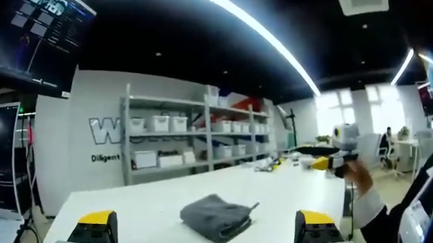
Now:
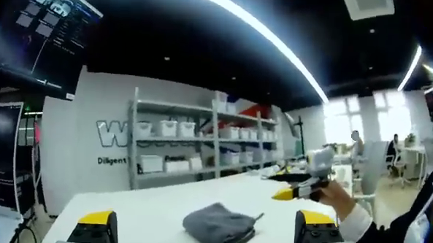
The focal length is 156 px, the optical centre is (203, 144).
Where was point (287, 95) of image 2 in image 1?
[279, 88]
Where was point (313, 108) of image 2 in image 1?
[305, 101]
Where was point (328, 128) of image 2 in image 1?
[320, 121]
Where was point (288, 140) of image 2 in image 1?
[281, 133]
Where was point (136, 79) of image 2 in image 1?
[128, 76]
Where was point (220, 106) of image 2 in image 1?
[212, 100]
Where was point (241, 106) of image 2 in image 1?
[233, 100]
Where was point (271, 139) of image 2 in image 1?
[263, 131]
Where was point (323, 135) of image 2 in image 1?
[316, 127]
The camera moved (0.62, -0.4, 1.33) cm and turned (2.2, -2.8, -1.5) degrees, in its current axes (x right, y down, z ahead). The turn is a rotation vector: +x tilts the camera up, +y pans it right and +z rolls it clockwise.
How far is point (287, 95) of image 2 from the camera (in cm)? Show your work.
In image 1: (279, 88)
Lens distortion: too large to triangulate
Depth: about 448.4 cm
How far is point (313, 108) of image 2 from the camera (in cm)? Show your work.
In image 1: (305, 101)
Lens distortion: too large to triangulate
Depth: about 489.7 cm
